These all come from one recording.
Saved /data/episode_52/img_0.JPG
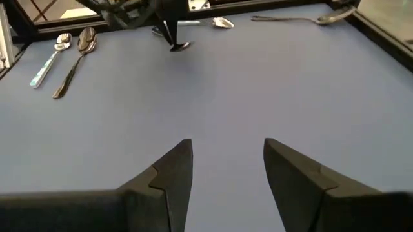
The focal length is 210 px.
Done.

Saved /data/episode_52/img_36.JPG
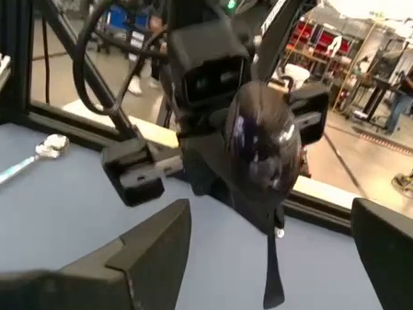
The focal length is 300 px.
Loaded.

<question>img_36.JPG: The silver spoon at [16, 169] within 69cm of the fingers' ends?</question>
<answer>Yes</answer>
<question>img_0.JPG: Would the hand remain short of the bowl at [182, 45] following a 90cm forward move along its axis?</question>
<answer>No</answer>
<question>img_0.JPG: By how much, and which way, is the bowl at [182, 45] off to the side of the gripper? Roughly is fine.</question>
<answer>6cm left</answer>
